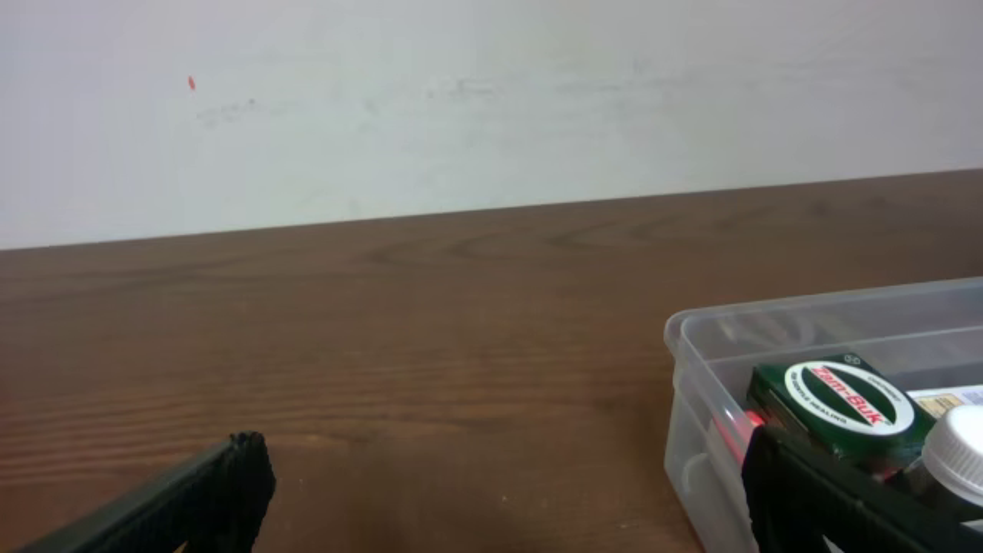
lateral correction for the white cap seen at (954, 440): right
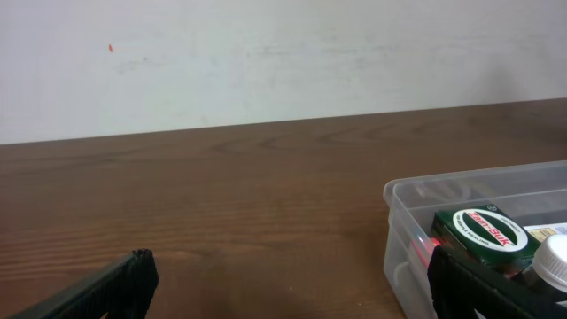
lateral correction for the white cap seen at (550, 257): right
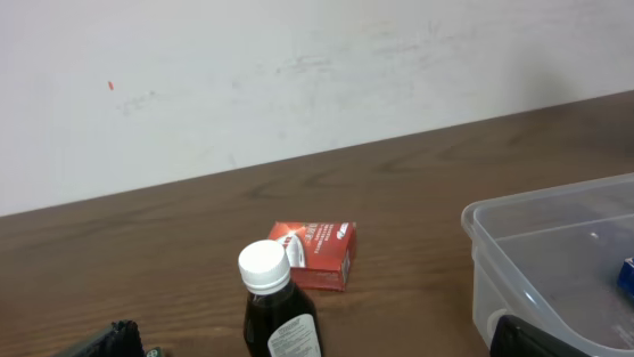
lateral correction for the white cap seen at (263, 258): left
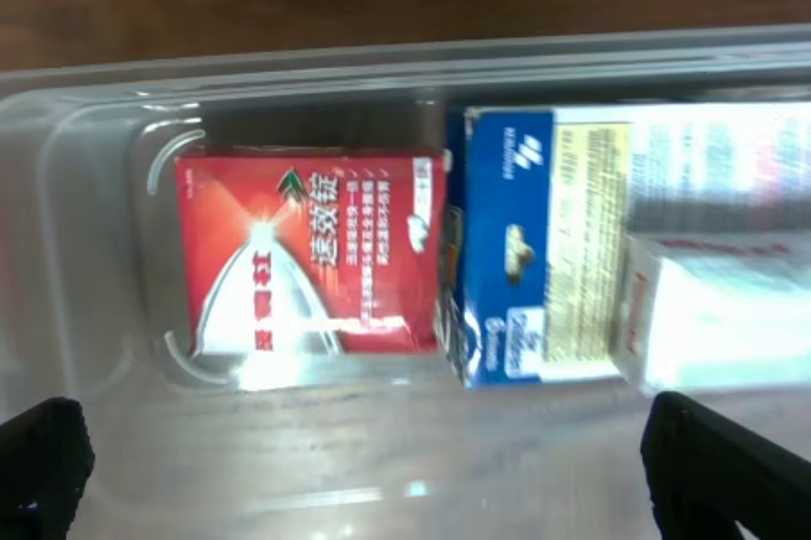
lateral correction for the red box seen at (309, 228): left
